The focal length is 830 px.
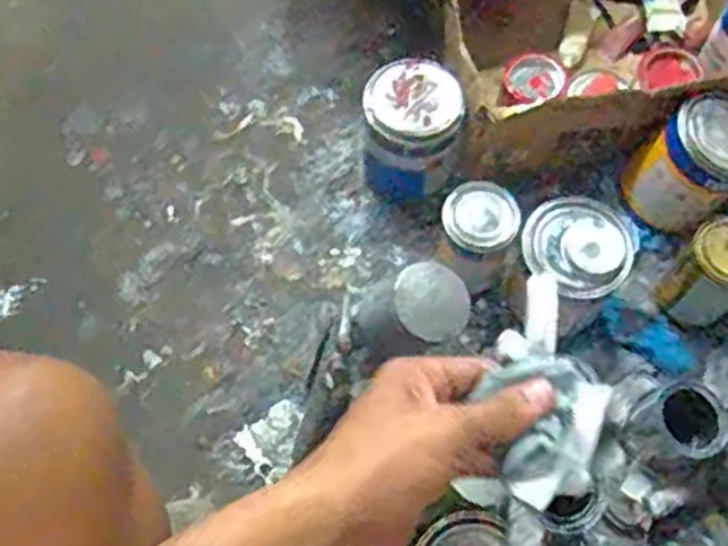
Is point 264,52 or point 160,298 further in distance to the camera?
point 264,52

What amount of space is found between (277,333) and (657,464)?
404mm

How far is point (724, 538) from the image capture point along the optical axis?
0.82m

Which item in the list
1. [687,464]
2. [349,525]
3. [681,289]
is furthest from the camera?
[681,289]

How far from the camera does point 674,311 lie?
0.89 metres

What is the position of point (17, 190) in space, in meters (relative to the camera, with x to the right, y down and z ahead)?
(-0.394, -0.094, 0.956)

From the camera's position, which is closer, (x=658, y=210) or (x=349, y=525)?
(x=349, y=525)

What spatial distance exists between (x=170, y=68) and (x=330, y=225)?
0.32m

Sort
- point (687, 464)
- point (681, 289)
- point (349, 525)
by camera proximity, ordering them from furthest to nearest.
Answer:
point (681, 289) → point (687, 464) → point (349, 525)

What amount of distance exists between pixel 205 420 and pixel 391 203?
311 mm

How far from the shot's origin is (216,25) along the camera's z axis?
3.579ft

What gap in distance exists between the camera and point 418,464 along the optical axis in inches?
14.86

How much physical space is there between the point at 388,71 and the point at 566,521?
18.63 inches

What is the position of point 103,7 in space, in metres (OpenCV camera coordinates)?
(-0.337, -0.344, 1.084)

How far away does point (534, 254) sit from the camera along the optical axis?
0.78 metres

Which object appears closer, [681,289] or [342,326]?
[342,326]

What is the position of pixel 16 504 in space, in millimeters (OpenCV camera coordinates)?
(-149, 100, 361)

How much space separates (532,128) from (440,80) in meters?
0.12

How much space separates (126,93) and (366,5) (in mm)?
315

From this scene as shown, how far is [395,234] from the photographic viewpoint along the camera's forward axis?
3.039 ft

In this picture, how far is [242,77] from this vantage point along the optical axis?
1.02 m

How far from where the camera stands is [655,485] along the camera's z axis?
0.79 meters

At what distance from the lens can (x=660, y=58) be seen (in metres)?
0.92
